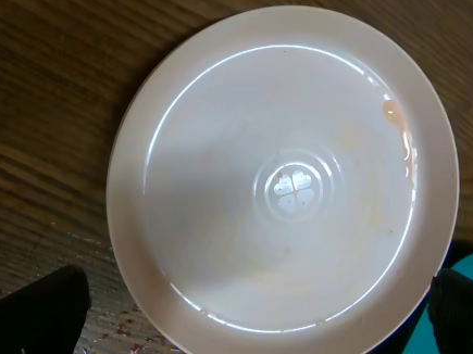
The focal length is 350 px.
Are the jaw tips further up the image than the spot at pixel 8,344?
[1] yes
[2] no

1

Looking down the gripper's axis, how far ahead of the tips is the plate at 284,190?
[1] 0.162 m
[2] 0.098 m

2

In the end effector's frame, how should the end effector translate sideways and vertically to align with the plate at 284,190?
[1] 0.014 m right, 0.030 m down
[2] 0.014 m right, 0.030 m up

1

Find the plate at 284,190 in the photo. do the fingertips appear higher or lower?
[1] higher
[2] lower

2

